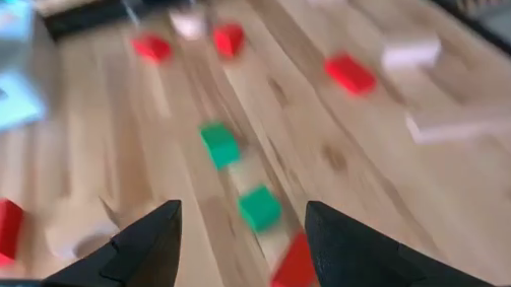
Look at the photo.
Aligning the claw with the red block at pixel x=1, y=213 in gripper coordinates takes 23.9 centimetres left and 11.4 centimetres down.
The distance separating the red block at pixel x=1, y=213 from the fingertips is 33.5 centimetres.
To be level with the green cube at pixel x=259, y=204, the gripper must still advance 17.5 centimetres.
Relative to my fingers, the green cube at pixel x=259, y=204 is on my right.
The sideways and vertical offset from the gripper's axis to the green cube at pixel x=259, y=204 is 2.6 centimetres right and 8.6 centimetres down.
